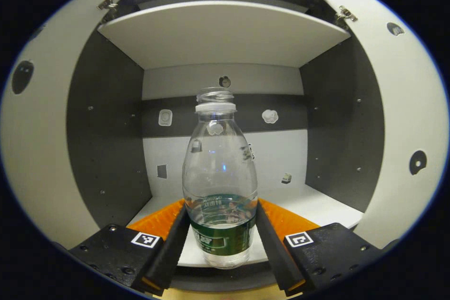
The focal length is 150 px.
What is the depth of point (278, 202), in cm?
34.6
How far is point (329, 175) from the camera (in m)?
0.315
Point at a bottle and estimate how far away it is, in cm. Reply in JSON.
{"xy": [220, 183], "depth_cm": 10.1}
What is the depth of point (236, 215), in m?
0.100
